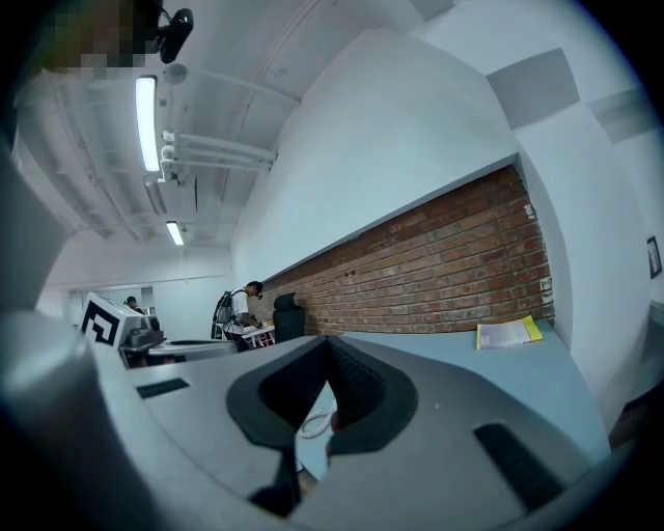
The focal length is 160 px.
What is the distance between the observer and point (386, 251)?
2.971ft

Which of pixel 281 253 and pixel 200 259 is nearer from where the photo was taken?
pixel 281 253

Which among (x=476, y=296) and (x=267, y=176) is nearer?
(x=476, y=296)

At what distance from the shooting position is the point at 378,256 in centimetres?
94.9

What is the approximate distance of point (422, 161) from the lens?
0.573 meters

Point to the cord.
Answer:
(313, 421)

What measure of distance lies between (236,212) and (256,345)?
285.8 centimetres

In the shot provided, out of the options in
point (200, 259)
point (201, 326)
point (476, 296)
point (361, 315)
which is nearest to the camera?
point (476, 296)

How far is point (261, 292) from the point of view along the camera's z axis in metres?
2.719

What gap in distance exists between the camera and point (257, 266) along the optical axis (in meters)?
2.331

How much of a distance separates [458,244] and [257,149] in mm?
2090

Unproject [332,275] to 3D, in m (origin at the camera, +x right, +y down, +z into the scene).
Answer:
(0.005, 0.113, 1.273)

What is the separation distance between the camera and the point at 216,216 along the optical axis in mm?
3026

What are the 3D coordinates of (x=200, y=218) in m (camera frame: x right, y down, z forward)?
(-3.008, -0.992, 2.905)

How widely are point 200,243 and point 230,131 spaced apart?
154.73 inches

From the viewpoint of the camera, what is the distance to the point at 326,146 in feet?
3.326

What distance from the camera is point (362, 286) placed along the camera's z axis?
3.464 ft

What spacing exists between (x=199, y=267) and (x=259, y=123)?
14.013 feet
